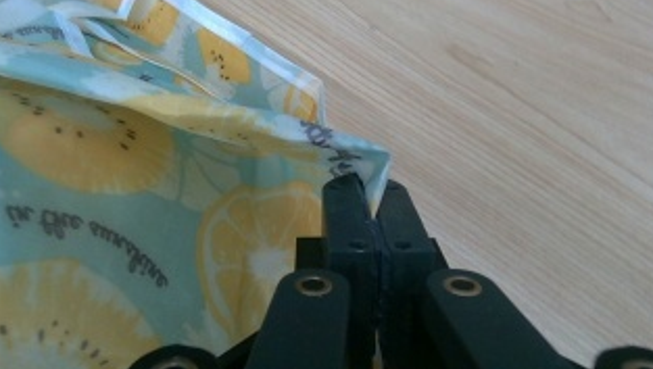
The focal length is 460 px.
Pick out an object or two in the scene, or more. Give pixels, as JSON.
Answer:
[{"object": "fruit-pattern bag", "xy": [138, 215]}]

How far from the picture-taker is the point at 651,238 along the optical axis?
0.532ft

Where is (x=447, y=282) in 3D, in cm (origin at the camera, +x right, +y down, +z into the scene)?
(1.9, 1.6, 7.2)

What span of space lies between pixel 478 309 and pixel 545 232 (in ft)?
0.379

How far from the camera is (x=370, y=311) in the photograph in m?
0.080

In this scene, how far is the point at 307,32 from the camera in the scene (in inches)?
8.25

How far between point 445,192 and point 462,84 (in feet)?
0.170

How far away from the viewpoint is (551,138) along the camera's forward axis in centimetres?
18.1

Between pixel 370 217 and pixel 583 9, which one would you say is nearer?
pixel 370 217

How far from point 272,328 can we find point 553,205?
0.142 metres

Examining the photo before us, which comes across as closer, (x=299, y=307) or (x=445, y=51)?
(x=299, y=307)

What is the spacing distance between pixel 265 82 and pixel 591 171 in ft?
0.443

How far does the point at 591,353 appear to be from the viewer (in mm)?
147

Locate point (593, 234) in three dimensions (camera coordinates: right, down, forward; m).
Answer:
(0.096, 0.018, 0.164)

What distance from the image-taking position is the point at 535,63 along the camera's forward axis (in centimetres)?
19.6

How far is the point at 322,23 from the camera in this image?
0.211 m

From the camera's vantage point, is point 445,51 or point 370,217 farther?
point 445,51

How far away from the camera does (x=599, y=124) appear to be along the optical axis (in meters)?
0.183
